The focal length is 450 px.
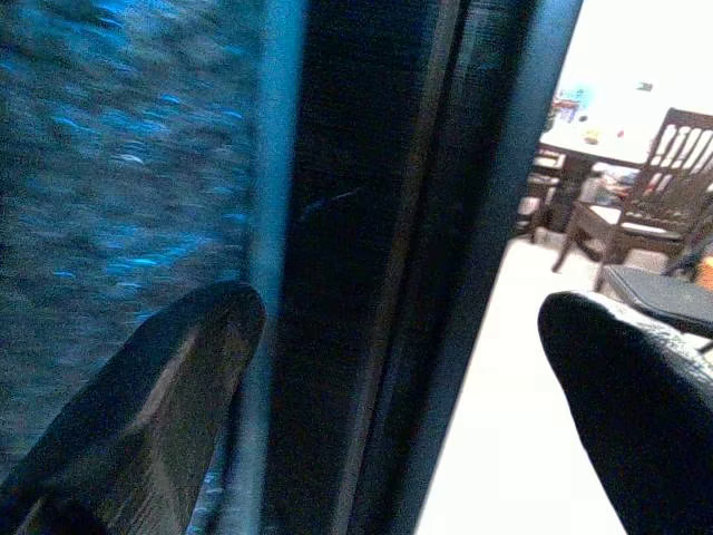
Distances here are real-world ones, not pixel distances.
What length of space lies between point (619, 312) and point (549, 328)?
0.021m

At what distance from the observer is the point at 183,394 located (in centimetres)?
6.5

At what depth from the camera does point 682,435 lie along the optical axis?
0.061 meters

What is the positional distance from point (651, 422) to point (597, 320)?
2.1cm

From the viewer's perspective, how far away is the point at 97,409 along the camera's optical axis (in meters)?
0.058

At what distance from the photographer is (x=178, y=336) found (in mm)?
69

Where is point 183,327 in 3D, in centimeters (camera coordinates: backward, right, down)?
(-7.2, -2.7, 1.0)

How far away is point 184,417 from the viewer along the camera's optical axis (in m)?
0.066

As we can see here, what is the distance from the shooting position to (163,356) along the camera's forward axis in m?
0.065

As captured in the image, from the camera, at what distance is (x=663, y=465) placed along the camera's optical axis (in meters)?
0.064

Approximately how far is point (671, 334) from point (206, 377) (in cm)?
7.6

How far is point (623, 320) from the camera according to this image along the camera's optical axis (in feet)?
0.253

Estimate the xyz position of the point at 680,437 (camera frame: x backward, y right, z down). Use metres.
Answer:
(-0.061, 0.046, 0.024)

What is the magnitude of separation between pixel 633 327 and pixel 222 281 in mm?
79

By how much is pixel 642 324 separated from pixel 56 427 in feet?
0.294

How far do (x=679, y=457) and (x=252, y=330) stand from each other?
0.254 feet

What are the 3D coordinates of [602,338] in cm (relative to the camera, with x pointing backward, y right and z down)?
(-7.9, 4.5, 1.3)

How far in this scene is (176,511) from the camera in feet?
0.218
